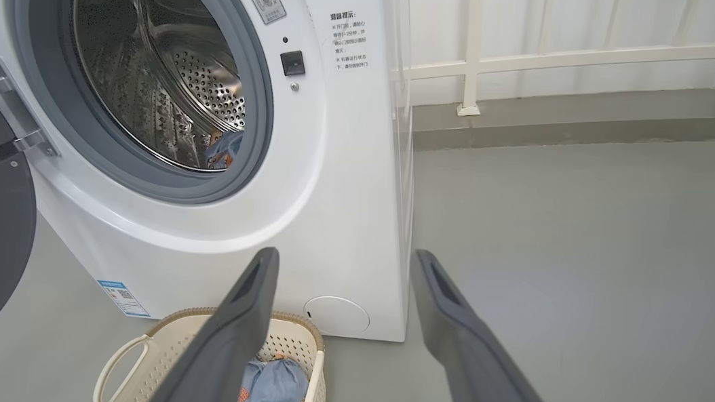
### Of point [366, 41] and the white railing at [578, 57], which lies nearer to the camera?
point [366, 41]

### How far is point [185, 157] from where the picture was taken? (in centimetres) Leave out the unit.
54.8

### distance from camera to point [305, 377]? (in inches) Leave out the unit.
18.0

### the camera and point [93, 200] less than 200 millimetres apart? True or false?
false

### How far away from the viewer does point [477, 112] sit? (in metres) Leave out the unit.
1.083

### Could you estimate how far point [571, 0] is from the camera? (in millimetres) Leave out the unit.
929

